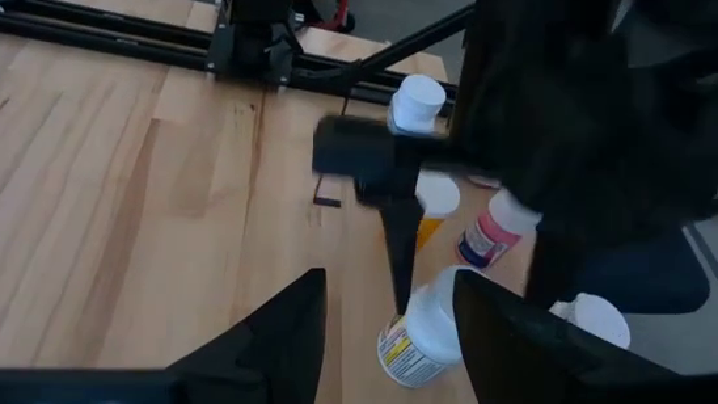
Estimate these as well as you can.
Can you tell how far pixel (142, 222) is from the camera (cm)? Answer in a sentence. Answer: The camera sees pixel (142, 222) at a depth of 47.8 centimeters.
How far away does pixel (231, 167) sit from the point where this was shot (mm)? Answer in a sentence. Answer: Pixel (231, 167) has a depth from the camera of 559 millimeters.
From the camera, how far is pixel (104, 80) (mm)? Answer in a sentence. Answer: The camera sees pixel (104, 80) at a depth of 597 millimeters.
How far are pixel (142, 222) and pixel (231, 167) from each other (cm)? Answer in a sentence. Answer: The estimated distance from pixel (231, 167) to pixel (142, 222) is 13.2 centimeters.
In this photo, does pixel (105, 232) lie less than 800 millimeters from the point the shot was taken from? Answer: Yes.
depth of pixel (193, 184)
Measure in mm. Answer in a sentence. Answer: The estimated depth of pixel (193, 184) from the camera is 527 millimeters.
